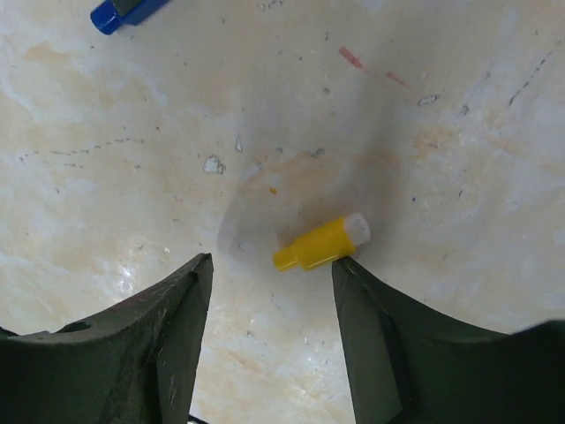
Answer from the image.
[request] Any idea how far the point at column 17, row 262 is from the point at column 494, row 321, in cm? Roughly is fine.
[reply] Just about 25 centimetres.
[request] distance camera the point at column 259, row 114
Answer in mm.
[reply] I'd say 132 millimetres.
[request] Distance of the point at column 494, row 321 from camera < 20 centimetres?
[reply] yes
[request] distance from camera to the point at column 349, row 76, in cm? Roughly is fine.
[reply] That's 12 centimetres.
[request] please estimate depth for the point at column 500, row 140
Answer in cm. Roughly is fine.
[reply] That's 12 centimetres.
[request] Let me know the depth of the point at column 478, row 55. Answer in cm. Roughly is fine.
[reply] It's roughly 11 centimetres from the lens.
